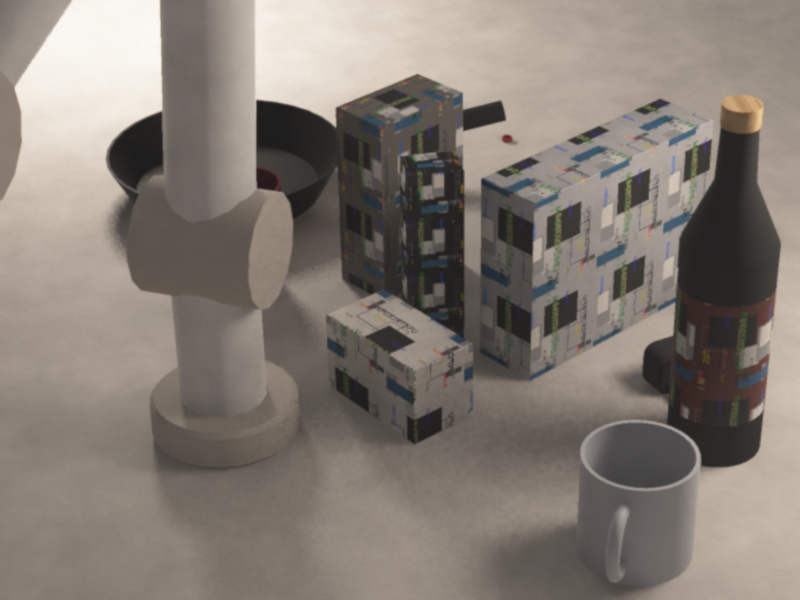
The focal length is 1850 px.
range the spot at pixel (321, 134) to the spot at pixel (486, 309) (m) = 0.4
depth at the box located at (400, 365) (m) = 1.5
camera-to-spot at pixel (508, 147) distance (m) = 2.0
nearest pick (the spot at pixel (469, 227), the spot at pixel (690, 228)) = spot at pixel (690, 228)
the spot at pixel (321, 134) distance to camera (m) = 1.9
